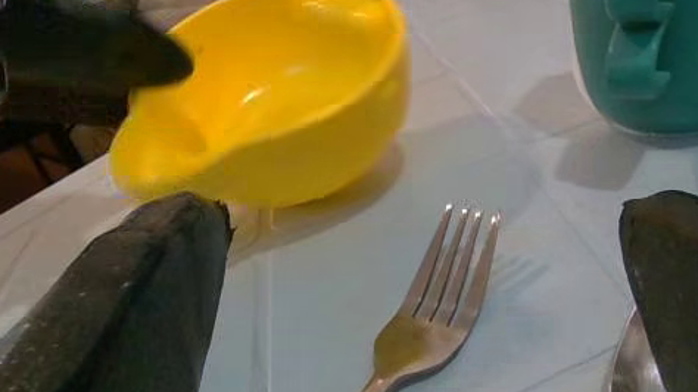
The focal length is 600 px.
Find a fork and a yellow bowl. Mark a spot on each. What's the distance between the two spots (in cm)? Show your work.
Fork: at (433, 320), depth ≈ 16.7 cm
Yellow bowl: at (289, 106), depth ≈ 28.0 cm
Gap in the image plane ≈ 9.8 cm
Depth gap = 28.0 − 16.7 = 11.3 cm
Straight-line distance = √(gap in the image plane² + depth gap²) = √(9.8² + 11.3²) = 15.0 cm
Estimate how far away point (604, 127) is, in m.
0.252
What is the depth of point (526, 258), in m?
0.189
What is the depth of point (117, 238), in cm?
7.4
